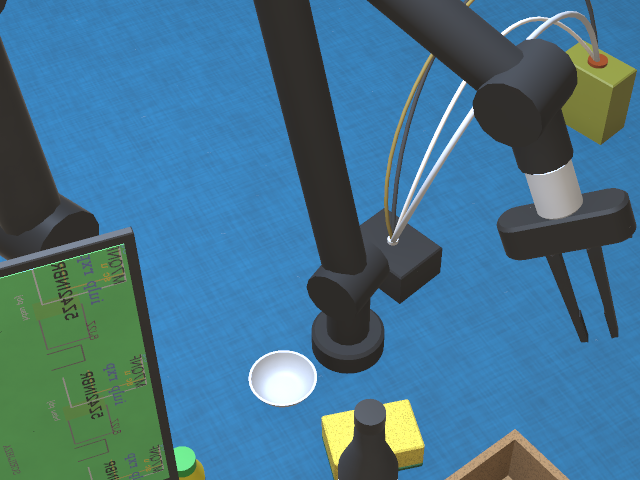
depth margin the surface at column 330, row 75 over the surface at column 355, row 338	0.40 m
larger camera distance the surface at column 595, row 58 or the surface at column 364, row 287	the surface at column 595, row 58
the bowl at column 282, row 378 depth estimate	1.42 m
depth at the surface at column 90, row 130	1.74 m
